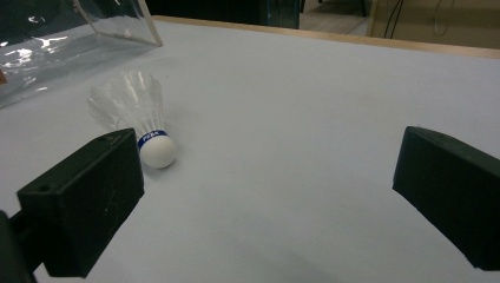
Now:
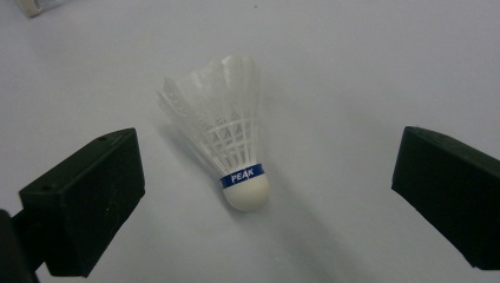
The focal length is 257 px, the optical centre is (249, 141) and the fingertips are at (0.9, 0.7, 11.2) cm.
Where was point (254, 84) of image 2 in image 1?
[154, 87]
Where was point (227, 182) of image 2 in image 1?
[140, 143]
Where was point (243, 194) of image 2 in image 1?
[152, 150]
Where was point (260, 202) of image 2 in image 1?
[167, 156]
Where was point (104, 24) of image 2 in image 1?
[53, 104]
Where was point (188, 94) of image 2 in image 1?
[106, 92]
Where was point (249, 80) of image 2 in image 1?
[150, 84]
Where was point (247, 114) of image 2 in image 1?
[150, 102]
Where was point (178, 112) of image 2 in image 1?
[101, 107]
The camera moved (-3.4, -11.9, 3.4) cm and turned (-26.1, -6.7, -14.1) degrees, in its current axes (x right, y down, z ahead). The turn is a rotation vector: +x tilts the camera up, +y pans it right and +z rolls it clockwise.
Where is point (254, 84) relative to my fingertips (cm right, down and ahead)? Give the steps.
In image 1: (154, 87)
Lens distortion: small
Corrected for the turn = (154, 87) rotated by (26.1, 6.7, 14.1) degrees = (203, -79)
Shift in y = -79 - 84 = -163 px
Pixels from centre = -79 - 141 = -220 px
Depth = (focal length · move down - pixels from centre · move ahead) / shift = (257 · (-11.9) - (-220) · 3.4) / (-163) = (-3058.3 - (-748)) / (-163) = -2310.3 / (-163) = 14.2 cm
Right of the camera = (x - centre x) · depth / focal length = (254 - 249) · 14.2 / 257 = 0.3 cm
Down from the camera = (y - centre y) · depth / focal length = (84 - 141) · 14.2 / 257 = -3.1 cm
Offset = (right, down, depth) - fingertips = (0.3, -3.1, 14.2) - (0.9, 0.7, 11.2) = (-0.6, -3.8, 3.0) cm
Between the fingers? no
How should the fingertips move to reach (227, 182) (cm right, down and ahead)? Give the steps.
In image 1: (140, 143)
Lens distortion: small
Corrected for the turn = (140, 143) rotated by (26.1, 6.7, 14.1) degrees = (181, -6)
Shift in y = -6 - 182 = -188 px
Pixels from centre = -6 - 141 = -147 px
Depth = (focal length · move down - pixels from centre · move ahead) / shift = (257 · (-11.9) - (-147) · 3.4) / (-188) = (-3058.3 - (-499.8)) / (-188) = -2558.5 / (-188) = 13.6 cm
Right of the camera = (x - centre x) · depth / focal length = (227 - 249) · 13.6 / 257 = -1.2 cm
Down from the camera = (y - centre y) · depth / focal length = (182 - 141) · 13.6 / 257 = 2.2 cm
Offset = (right, down, depth) - fingertips = (-1.2, 2.2, 13.6) - (0.9, 0.7, 11.2) = (-2.1, 1.5, 2.4) cm
Between the fingers? no
